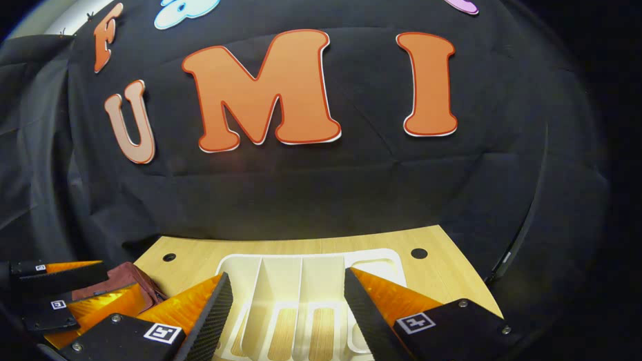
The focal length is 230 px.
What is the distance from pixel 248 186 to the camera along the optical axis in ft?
1.826

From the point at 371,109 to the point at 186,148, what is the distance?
47.3 centimetres

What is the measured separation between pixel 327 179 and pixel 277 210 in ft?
0.588

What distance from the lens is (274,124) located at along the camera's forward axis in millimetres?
460

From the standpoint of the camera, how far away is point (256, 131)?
469 millimetres

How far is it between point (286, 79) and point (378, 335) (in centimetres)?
46.9

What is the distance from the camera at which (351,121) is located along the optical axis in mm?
459

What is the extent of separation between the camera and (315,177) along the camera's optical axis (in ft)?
1.758

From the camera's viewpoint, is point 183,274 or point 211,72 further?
point 183,274

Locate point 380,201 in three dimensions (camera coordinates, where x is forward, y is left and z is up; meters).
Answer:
(0.582, -0.162, -0.064)

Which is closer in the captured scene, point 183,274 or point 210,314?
point 210,314

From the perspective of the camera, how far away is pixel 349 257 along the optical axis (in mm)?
374

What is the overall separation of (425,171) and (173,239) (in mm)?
901

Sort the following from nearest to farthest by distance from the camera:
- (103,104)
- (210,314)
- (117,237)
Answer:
1. (210,314)
2. (103,104)
3. (117,237)

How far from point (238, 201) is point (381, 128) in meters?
0.431

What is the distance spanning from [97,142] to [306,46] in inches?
32.66

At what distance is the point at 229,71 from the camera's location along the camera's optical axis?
40.2 centimetres

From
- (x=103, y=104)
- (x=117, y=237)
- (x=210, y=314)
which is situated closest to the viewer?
(x=210, y=314)

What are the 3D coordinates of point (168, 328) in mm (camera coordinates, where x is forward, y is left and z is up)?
(58, 61, -75)

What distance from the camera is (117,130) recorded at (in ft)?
1.579

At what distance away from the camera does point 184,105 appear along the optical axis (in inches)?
17.50

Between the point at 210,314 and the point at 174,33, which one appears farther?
the point at 174,33

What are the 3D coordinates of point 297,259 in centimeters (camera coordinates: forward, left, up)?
(37.6, 3.7, -16.0)
